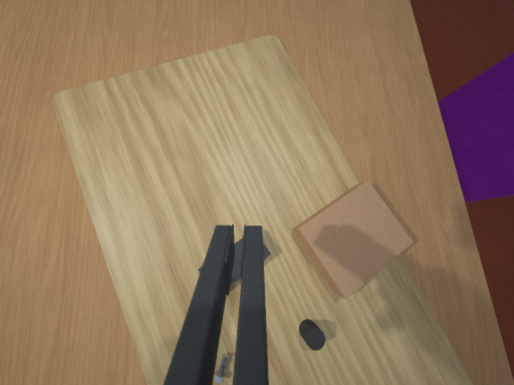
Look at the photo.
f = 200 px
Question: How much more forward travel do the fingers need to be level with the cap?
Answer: 1.2 inches.

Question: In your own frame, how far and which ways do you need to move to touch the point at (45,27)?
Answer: You'd move 11.4 inches to the left, 6.8 inches up and 10.0 inches forward.

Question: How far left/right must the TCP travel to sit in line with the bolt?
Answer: Estimate: 1.1 inches to the left.

